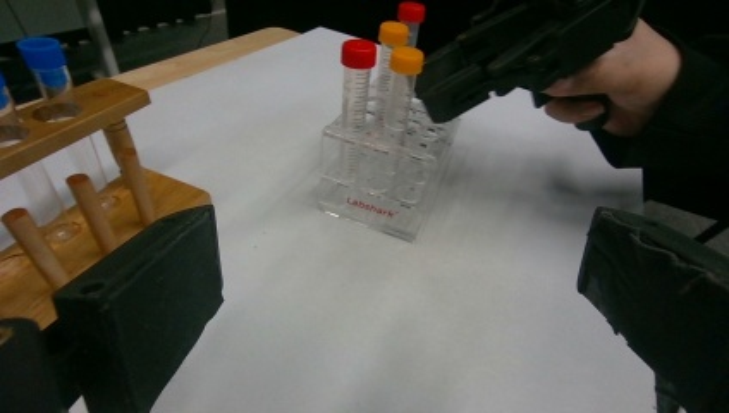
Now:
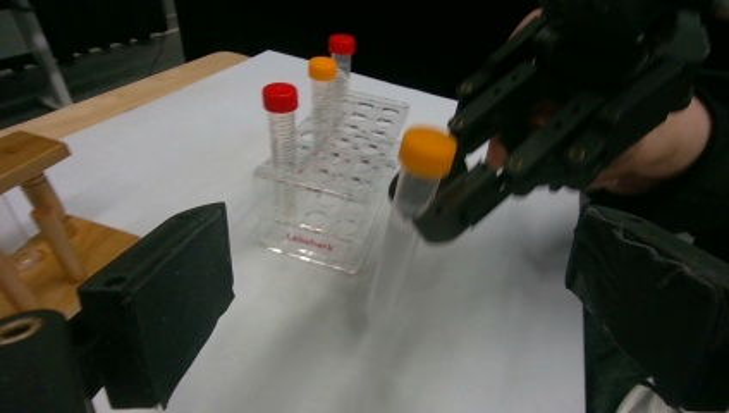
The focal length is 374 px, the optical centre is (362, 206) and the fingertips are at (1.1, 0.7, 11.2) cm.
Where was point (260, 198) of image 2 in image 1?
[324, 158]
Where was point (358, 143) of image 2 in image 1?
[424, 112]
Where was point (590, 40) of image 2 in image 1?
out of view
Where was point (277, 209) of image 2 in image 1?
[340, 170]
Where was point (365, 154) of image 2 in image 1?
[431, 122]
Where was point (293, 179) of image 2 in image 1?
[360, 140]
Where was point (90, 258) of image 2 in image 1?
[161, 206]
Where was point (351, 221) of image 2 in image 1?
[414, 187]
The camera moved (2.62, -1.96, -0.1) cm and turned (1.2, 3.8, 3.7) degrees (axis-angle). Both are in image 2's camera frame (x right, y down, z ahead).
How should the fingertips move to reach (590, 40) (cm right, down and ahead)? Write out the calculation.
Same point in image 1: out of view, so can't triangulate
Depth: about 16.4 cm
Right of the camera: about 10.1 cm
Down from the camera: about -7.4 cm
From the fingertips = (right, down, depth) - fingertips = (10.1, -7.4, 16.4) - (1.1, 0.7, 11.2) = (9.0, -8.1, 5.2) cm
Between the fingers? no
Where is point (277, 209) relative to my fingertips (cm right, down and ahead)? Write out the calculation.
Same point in image 1: (340, 170)
Lens distortion: small
Corrected for the turn = (340, 170) rotated by (-1.2, -3.8, -3.7) degrees = (313, 180)
Disparity in x = 313 - 277 = 36 px
Pixels from centre = 313 - 362 = -49 px
Depth = (focal length * move right - pixels from centre * move ahead) / disparity = (374 * 2.62 - (-49) * (-0.1)) / 36 = (979.88 - 4.9) / 36 = 974.98 / 36 = 27.1 cm
Right of the camera = (x - centre x) * depth / focal length = (277 - 362) * 27.1 / 374 = -6.2 cm
Down from the camera = (y - centre y) * depth / focal length = (209 - 206) * 27.1 / 374 = 0.2 cm
From the fingertips = (right, down, depth) - fingertips = (-6.2, 0.2, 27.1) - (1.1, 0.7, 11.2) = (-7.3, -0.5, 15.9) cm
Between the fingers? no
